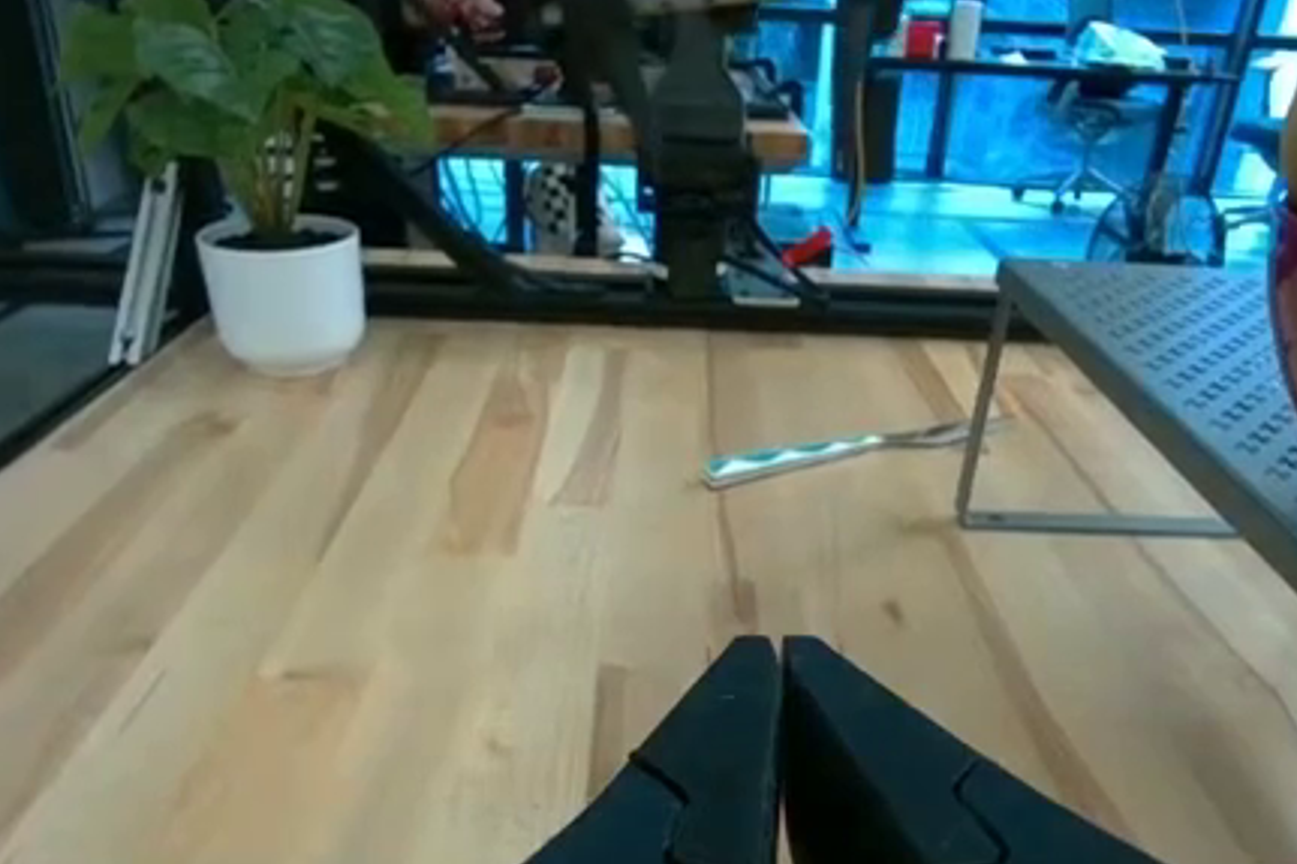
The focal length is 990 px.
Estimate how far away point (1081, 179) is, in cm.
417.1
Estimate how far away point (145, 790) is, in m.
0.321
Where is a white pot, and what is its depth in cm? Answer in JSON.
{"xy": [284, 296], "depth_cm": 59.2}
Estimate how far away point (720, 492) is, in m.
0.524
